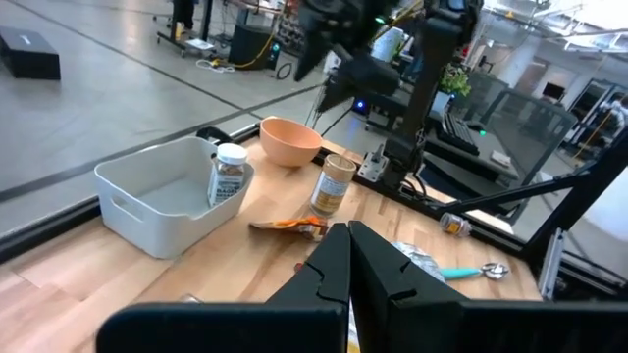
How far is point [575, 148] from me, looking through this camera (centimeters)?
about 423.6 cm
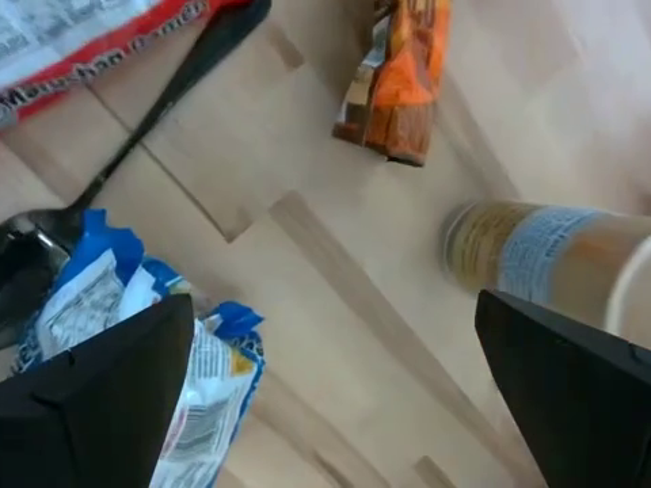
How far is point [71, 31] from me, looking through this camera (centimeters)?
about 16.4 cm
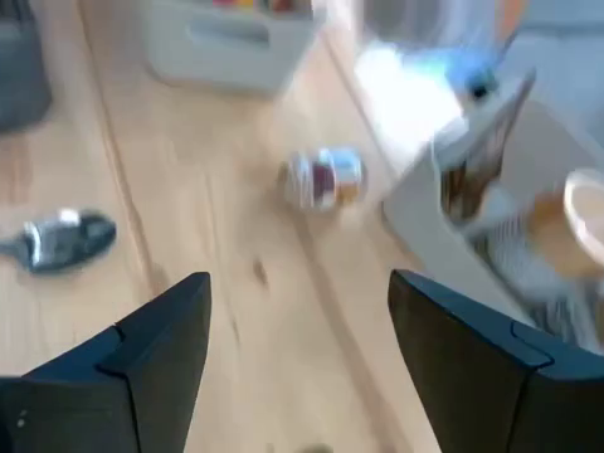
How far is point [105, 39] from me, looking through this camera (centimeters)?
about 31.8 cm
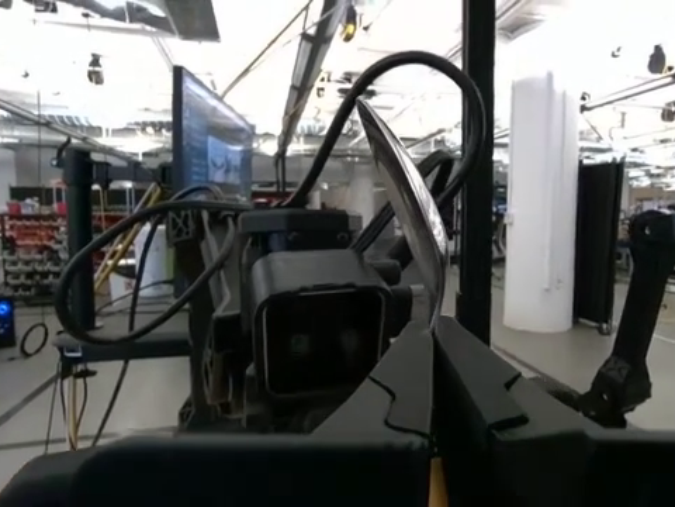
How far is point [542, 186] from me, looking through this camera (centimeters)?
about 406.3 cm
